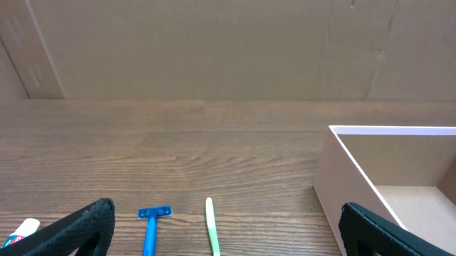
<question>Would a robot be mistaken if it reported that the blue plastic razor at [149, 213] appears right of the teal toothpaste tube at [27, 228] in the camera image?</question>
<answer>no</answer>
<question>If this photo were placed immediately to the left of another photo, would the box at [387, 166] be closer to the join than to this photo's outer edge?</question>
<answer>yes</answer>
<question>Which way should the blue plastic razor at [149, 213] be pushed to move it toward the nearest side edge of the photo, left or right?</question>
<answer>left</answer>
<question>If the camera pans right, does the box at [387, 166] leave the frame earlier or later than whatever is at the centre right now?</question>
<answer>later</answer>
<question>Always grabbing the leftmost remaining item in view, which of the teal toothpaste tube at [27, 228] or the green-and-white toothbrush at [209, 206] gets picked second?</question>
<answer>the green-and-white toothbrush</answer>
